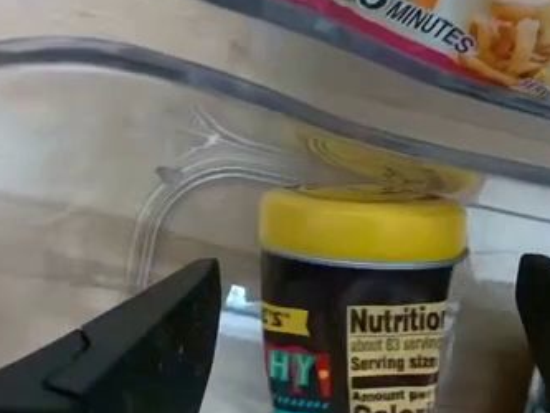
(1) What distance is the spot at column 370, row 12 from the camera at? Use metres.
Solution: I'd estimate 0.08 m.
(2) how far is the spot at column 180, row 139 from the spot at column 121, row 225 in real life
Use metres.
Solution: Straight line: 0.03 m.
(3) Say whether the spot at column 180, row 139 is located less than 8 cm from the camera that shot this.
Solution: nope
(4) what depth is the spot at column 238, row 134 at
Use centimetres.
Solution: Depth: 16 cm.
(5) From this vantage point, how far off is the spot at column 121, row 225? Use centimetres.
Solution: Approximately 16 cm.
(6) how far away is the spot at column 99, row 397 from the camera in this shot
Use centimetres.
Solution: Roughly 6 cm.
